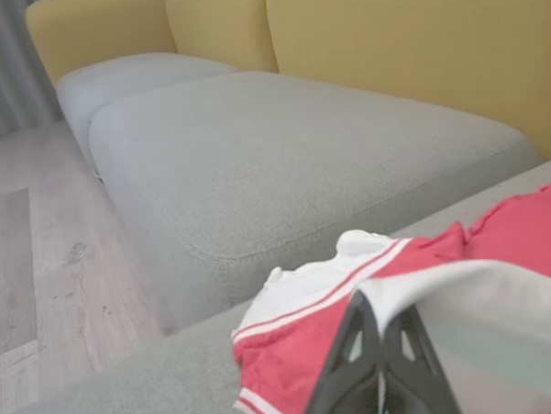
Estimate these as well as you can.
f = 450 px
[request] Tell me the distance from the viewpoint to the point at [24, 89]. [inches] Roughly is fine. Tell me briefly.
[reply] The distance from the camera to the point at [24, 89] is 126 in.
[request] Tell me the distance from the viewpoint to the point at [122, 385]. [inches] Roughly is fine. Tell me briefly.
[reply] The distance from the camera to the point at [122, 385] is 12 in.
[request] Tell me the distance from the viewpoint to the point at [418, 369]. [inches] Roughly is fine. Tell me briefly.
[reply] The distance from the camera to the point at [418, 369] is 3 in.
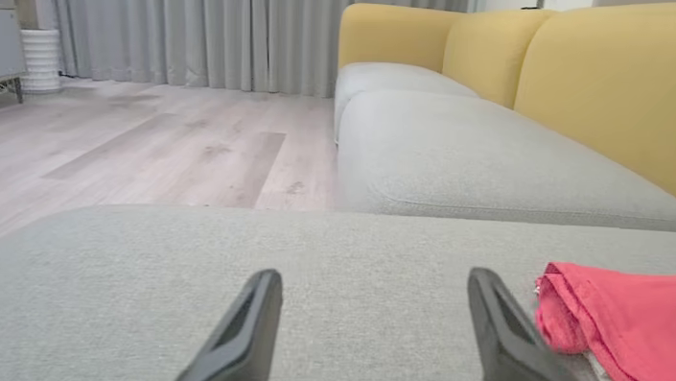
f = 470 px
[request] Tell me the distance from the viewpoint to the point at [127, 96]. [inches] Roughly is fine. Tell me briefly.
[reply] The distance from the camera to the point at [127, 96] is 123 in.
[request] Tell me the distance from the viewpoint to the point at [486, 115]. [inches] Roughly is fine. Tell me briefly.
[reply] The distance from the camera to the point at [486, 115] is 47 in.
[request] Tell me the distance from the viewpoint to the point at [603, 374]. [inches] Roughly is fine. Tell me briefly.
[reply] The distance from the camera to the point at [603, 374] is 10 in.
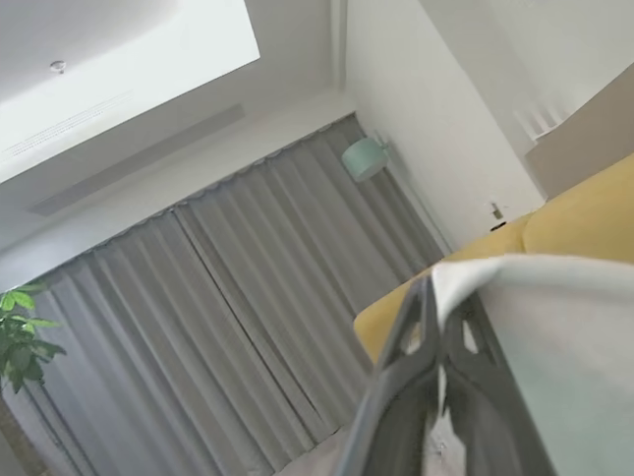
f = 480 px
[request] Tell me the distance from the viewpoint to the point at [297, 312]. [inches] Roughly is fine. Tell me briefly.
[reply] The distance from the camera to the point at [297, 312] is 144 in.
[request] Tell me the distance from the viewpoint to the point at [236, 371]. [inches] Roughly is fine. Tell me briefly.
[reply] The distance from the camera to the point at [236, 371] is 142 in.
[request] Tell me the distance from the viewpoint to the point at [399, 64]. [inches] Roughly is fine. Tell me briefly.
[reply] The distance from the camera to the point at [399, 64] is 100 in.
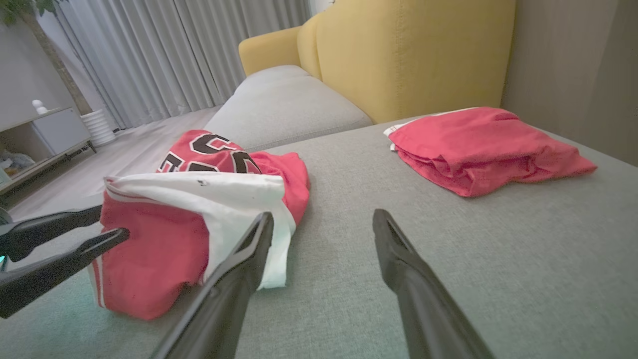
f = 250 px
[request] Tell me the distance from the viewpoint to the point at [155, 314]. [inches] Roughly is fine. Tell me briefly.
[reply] The distance from the camera to the point at [155, 314] is 7 in.
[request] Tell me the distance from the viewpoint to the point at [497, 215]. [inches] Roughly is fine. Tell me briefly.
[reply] The distance from the camera to the point at [497, 215] is 9 in.
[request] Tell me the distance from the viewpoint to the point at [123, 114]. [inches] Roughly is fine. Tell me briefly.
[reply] The distance from the camera to the point at [123, 114] is 128 in.
